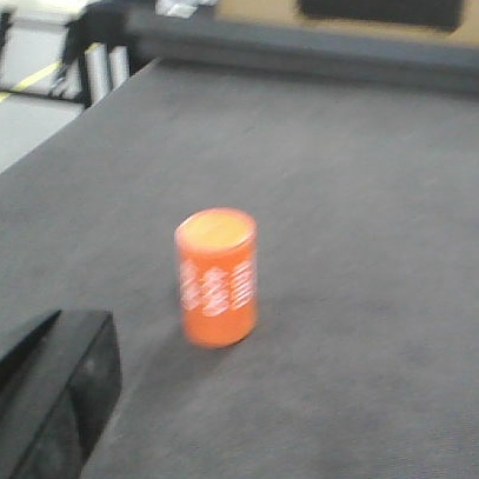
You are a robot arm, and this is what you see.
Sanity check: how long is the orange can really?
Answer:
90 mm
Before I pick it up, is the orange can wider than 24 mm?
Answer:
yes
